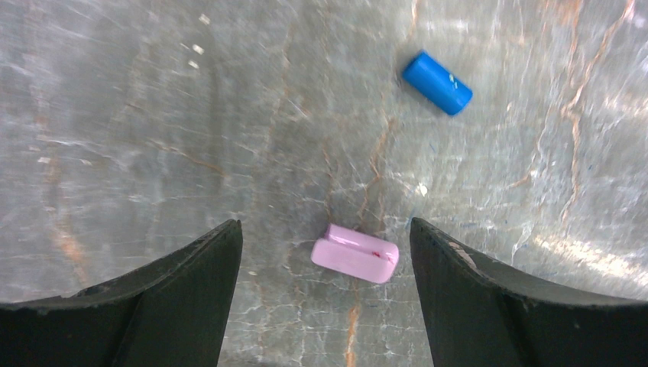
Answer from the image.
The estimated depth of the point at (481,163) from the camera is 17.1 cm.
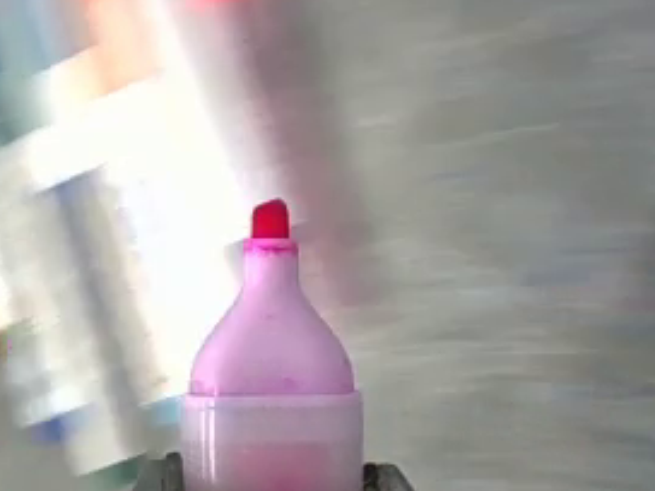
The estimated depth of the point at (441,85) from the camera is 23.2 cm.
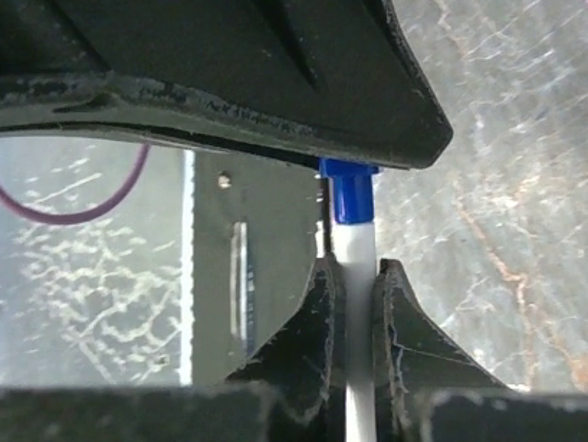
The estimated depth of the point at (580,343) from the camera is 24.6 cm.
